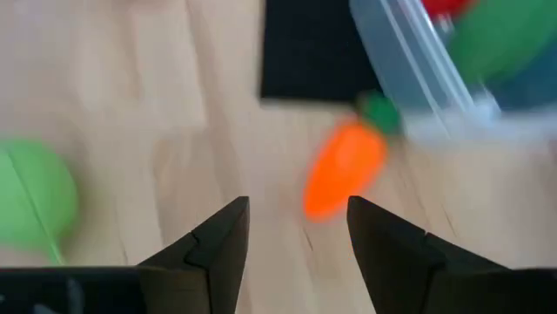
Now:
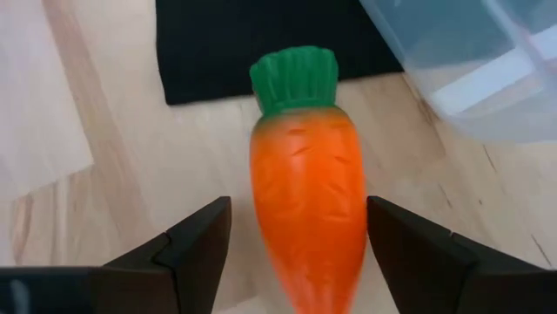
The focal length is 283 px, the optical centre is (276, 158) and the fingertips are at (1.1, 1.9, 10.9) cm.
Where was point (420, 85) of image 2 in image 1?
[403, 120]
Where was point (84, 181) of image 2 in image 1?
[201, 140]
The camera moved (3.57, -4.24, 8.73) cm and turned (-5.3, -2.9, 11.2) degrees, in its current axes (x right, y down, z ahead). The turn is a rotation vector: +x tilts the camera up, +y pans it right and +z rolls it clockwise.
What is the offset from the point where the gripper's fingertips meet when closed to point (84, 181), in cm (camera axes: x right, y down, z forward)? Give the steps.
Same point in image 1: (201, 140)
Lens distortion: small
Corrected for the turn = (201, 140) rotated by (5.3, 2.9, -11.2) degrees = (211, 128)
Shift in x = 211 − 84 = 127 px
Pixels from centre = 211 − 276 = -65 px
Depth = (focal length × move right − pixels from centre × move ahead) / shift = (283 × 3.57 − (-65) × 8.73) / 127 = (1010.31 − (-567.45)) / 127 = 1577.76 / 127 = 12.4 cm
Right of the camera = (x − centre x) × depth / focal length = (84 − 276) × 12.4 / 283 = -8.4 cm
Down from the camera = (y − centre y) × depth / focal length = (181 − 158) × 12.4 / 283 = 1.0 cm
From the fingertips = (right, down, depth) − fingertips = (-8.4, 1.0, 12.4) − (1.1, 1.9, 10.9) = (-9.5, -0.9, 1.5) cm
If I closed now, would that point be between the fingertips? no
